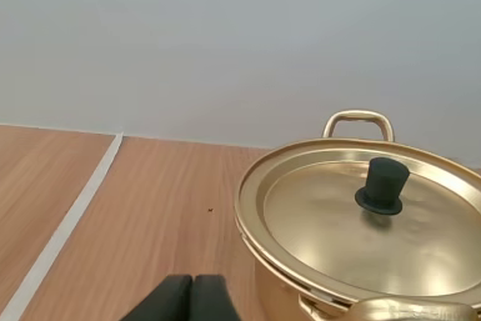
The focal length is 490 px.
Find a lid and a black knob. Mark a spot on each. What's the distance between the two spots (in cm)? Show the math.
Lid: at (409, 226), depth ≈ 26.7 cm
Black knob: at (379, 195), depth ≈ 27.1 cm
Offset across the image ≈ 2.3 cm
Depth offset = 27.1 − 26.7 = 0.4 cm
Distance = √(offset across the image² + depth offset²) = √(2.3² + 0.4²) = 2.3 cm
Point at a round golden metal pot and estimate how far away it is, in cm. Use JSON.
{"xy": [376, 297], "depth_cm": 20.3}
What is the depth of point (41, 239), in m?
0.35
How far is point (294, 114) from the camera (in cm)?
47.7
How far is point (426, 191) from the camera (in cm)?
30.7
